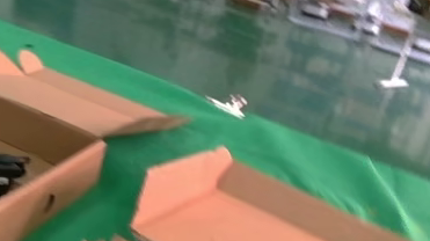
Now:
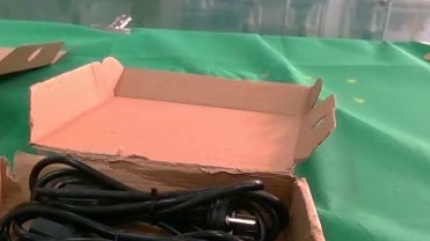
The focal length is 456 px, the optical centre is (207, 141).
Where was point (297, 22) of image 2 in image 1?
[384, 125]
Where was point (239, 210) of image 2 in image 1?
out of view
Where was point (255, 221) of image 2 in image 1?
out of view
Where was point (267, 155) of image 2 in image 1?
out of view
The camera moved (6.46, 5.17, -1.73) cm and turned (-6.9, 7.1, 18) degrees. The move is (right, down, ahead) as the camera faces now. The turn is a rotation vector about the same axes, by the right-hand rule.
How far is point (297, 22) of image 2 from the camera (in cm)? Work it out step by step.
Match in image 1: (384, 125)
Lens distortion: small
With the camera's turn undone = (384, 125) rotated by (6.9, -7.1, -18) degrees = (303, 27)
Parallax in x = 303 - 297 = 6 px, too small to triangulate
Depth ≈ 297.4 cm
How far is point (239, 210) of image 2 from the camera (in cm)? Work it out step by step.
Match in image 1: out of view, so can't triangulate
Depth ≈ 33.1 cm
